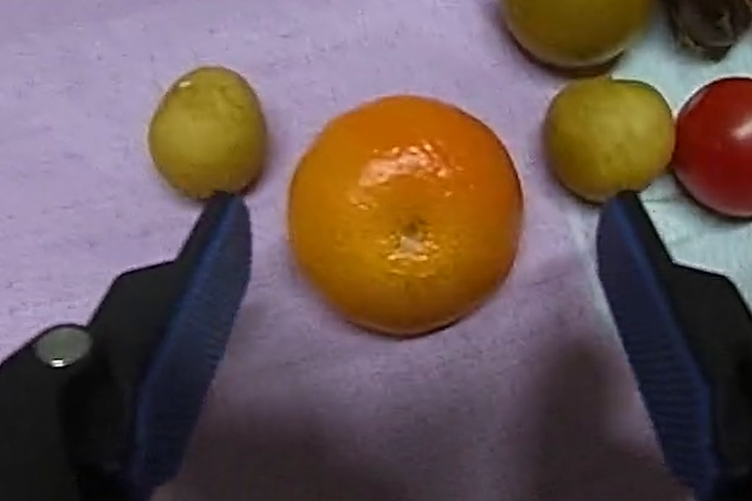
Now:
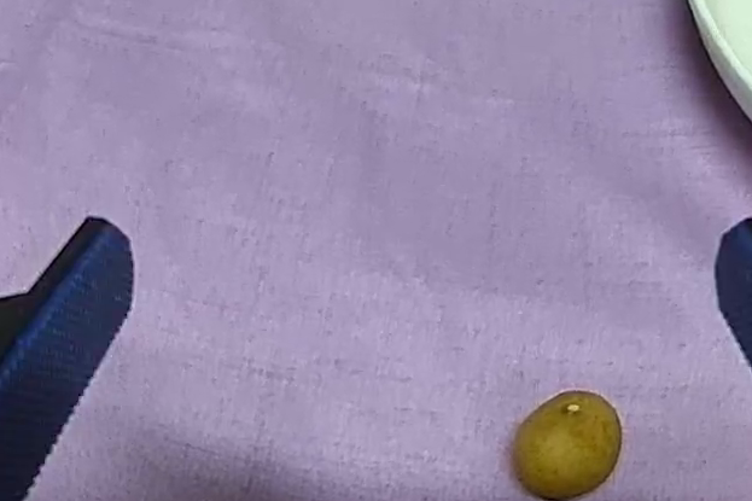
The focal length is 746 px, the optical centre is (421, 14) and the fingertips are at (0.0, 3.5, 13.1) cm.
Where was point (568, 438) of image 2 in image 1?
[184, 114]
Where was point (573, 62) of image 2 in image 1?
out of view
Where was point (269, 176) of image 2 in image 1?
out of view
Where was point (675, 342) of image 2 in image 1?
[319, 0]
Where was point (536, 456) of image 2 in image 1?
[161, 148]
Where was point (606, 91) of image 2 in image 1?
out of view
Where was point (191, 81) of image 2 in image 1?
out of view
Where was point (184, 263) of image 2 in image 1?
out of view
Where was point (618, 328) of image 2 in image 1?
[251, 5]
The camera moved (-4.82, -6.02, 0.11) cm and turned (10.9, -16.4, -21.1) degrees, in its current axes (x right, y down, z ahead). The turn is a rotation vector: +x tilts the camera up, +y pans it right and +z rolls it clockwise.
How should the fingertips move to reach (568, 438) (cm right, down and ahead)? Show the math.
Same point in image 1: (184, 114)
Lens distortion: too large to triangulate
Depth by eye ≈ 14.7 cm
Right of the camera ≈ 3.3 cm
Down from the camera ≈ 9.6 cm
From the fingertips = (right, down, depth) − fingertips = (3.3, 9.6, 14.7) − (0.0, 3.5, 13.1) = (3.3, 6.1, 1.6) cm
Between the fingers? no
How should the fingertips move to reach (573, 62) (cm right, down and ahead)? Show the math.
Same point in image 1: out of view, so can't triangulate
Depth by eye ≈ 27.2 cm
Right of the camera = (x − centre x) × depth ÷ focal length = (573 − 421) × 27.2 ÷ 746 = 5.5 cm
Down from the camera = (y − centre y) × depth ÷ focal length = (62 − 14) × 27.2 ÷ 746 = 1.8 cm
From the fingertips = (right, down, depth) − fingertips = (5.5, 1.8, 27.2) − (0.0, 3.5, 13.1) = (5.5, -1.7, 14.1) cm
Between the fingers? no
